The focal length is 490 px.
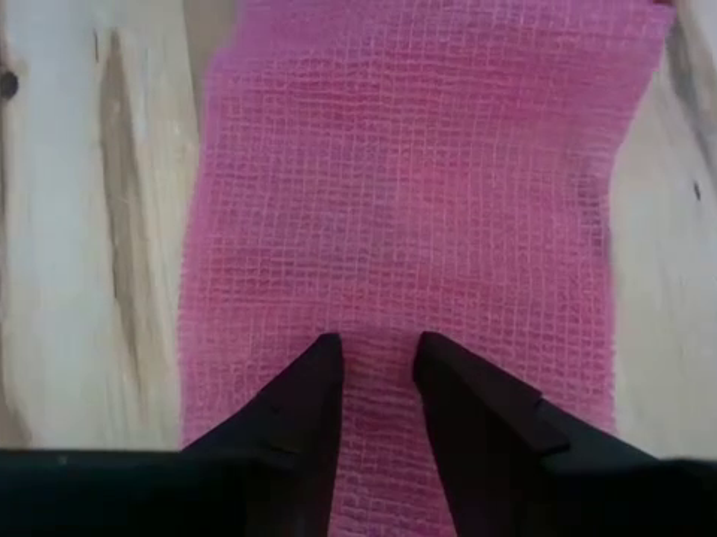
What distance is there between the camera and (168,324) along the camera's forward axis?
11.7 cm

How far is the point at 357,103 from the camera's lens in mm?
126

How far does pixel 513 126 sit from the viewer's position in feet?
0.42

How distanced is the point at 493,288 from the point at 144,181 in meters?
0.10

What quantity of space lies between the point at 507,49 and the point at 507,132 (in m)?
0.02

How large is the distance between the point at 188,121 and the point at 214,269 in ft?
0.14

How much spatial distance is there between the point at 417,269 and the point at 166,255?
2.51 inches

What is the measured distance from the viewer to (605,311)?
0.397ft

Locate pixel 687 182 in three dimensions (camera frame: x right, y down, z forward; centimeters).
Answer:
(8.4, -2.2, 13.0)

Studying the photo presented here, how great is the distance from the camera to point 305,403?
7.0cm

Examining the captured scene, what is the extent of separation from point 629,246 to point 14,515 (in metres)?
0.13

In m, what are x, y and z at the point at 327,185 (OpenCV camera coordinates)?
(-0.008, -0.021, 0.122)

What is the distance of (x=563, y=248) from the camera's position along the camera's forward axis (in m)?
0.12

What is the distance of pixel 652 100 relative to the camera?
135 millimetres

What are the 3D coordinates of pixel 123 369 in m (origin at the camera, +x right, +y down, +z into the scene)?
(-0.058, 0.025, 0.114)

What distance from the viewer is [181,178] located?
4.94 inches

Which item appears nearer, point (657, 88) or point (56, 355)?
point (56, 355)

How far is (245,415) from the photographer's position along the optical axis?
66mm

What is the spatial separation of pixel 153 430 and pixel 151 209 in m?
0.06

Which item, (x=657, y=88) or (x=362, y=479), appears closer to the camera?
(x=362, y=479)

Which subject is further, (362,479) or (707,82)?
(707,82)
